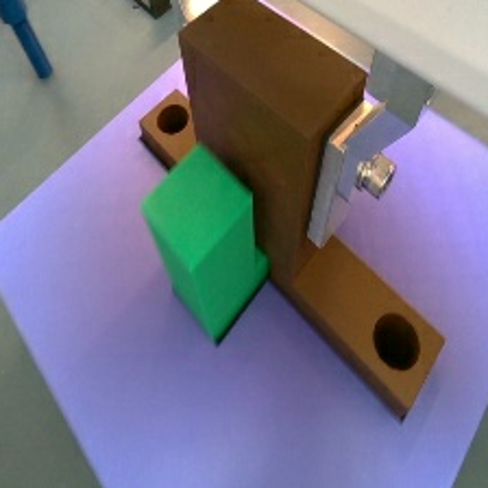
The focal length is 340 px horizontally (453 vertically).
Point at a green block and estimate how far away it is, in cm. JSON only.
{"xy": [199, 218], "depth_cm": 12.2}
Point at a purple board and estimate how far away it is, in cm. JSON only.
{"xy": [164, 415], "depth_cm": 14.9}
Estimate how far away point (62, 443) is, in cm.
19.7
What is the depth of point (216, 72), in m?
0.127
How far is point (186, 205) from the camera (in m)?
0.125
